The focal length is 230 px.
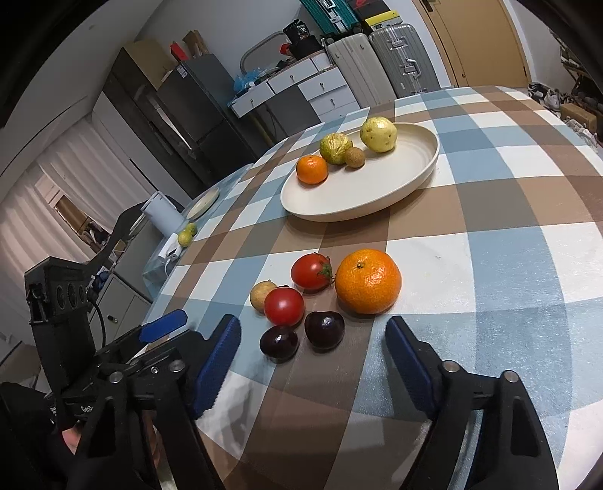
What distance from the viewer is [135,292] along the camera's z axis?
1.024 m

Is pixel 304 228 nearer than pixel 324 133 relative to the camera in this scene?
Yes

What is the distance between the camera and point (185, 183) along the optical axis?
9.152ft

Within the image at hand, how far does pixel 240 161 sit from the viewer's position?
2.211 metres

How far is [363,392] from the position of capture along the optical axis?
11.6 cm

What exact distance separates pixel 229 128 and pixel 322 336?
233.7 centimetres

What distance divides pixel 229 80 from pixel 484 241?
270.1cm

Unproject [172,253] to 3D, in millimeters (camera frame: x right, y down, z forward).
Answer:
(-513, -27, 736)

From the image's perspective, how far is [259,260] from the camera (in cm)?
25.9

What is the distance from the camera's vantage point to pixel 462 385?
0.057 metres

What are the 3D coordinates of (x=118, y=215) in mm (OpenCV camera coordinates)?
(-2851, -666, 2449)

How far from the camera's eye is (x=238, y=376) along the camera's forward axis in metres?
0.166

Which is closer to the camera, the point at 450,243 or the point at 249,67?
the point at 450,243

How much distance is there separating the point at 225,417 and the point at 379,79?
6.422 ft

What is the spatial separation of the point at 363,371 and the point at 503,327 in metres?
0.088

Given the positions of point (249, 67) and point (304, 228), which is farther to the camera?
point (249, 67)

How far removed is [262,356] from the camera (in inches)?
6.67
